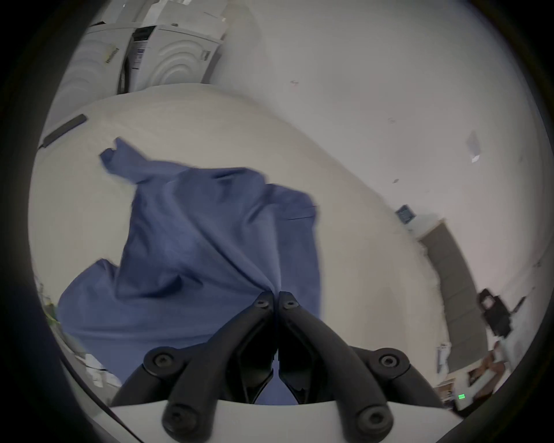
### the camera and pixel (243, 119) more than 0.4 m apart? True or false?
True

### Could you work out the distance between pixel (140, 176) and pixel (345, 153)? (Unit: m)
About 1.124 m apart.

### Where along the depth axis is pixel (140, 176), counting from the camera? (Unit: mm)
It's roughly 182 mm from the lens.

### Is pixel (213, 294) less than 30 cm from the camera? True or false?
True

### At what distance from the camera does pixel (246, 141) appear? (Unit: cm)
43.3 cm from the camera.

